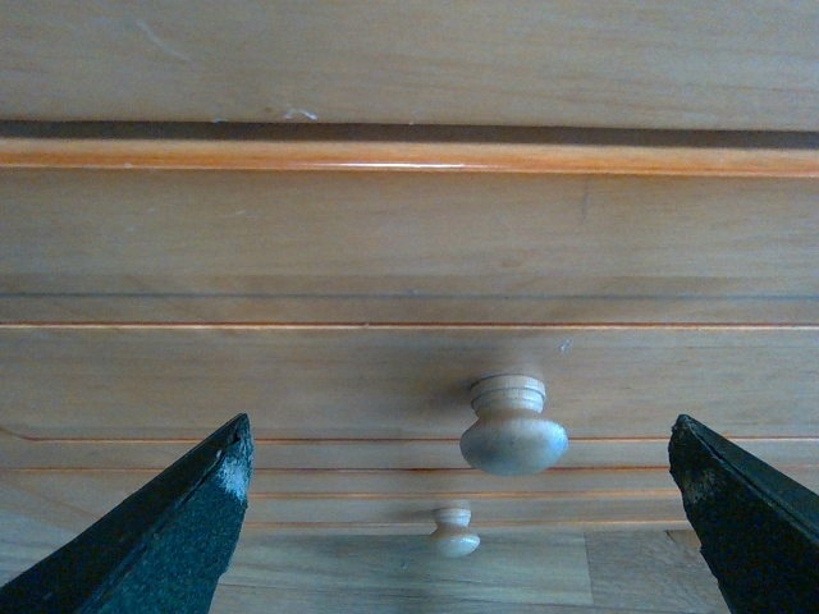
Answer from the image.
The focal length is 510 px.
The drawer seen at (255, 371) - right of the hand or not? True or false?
false
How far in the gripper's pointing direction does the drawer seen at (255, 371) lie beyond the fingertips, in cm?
1.7 cm
